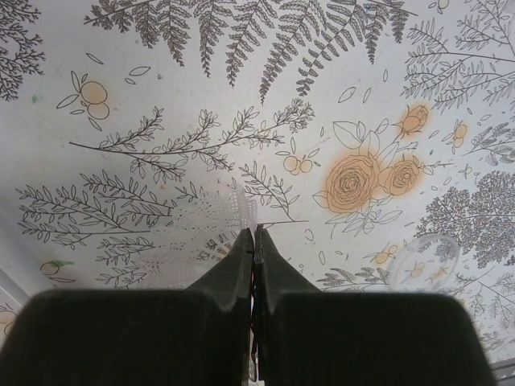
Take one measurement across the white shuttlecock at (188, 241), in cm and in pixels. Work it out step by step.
Actual size ≈ 8.0 cm
Edges: (139, 283), (244, 195)
Size in the image = √((244 - 139)² + (283 - 195)²) = 137 px
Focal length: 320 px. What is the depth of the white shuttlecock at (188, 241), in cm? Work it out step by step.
Depth = focal length × actual size / size in the image = 320 × 8.0 / 137 = 18.7 cm
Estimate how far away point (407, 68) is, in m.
0.18
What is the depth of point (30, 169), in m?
0.14
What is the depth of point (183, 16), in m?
0.14
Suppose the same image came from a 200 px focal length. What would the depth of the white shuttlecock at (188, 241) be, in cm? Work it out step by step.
Depth = focal length × actual size / size in the image = 200 × 8.0 / 137 = 11.7 cm
